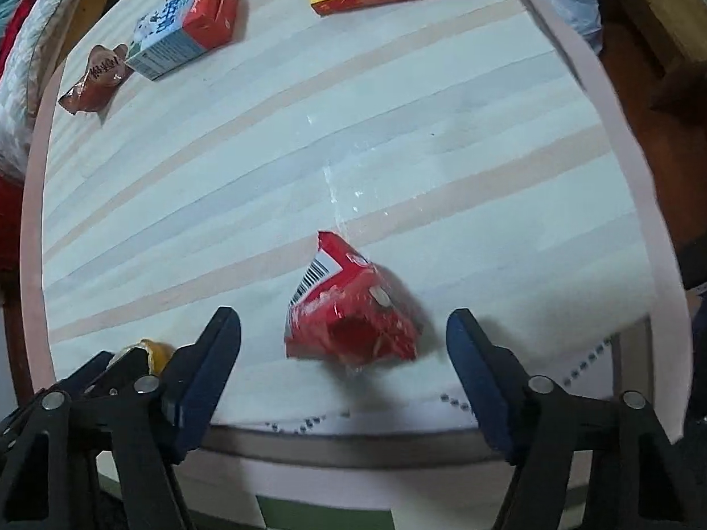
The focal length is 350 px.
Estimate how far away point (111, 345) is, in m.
0.209
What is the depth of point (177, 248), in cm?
19.5
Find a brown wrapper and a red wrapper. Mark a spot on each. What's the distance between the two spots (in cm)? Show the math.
Brown wrapper: at (106, 70), depth ≈ 24.7 cm
Red wrapper: at (346, 316), depth ≈ 12.3 cm
Gap across the image ≈ 27.8 cm
Depth gap = 24.7 - 12.3 = 12.4 cm
Total distance = √(gap across the image² + depth gap²) = √(27.8² + 12.4²) = 30.4 cm
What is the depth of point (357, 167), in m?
0.162
